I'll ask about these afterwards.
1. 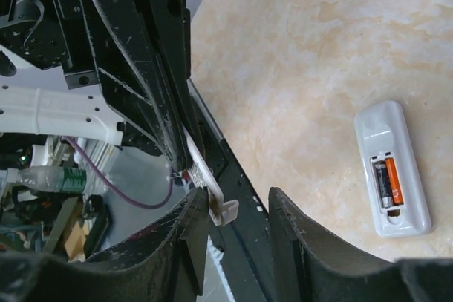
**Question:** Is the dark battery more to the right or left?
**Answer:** Right.

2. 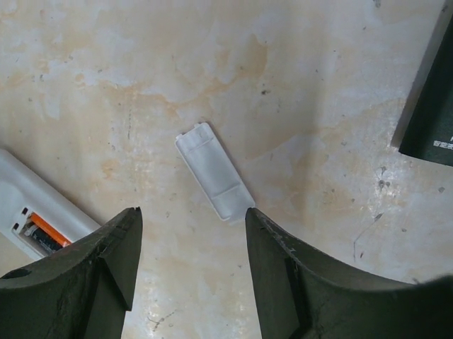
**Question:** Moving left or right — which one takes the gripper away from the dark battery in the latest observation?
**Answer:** Right.

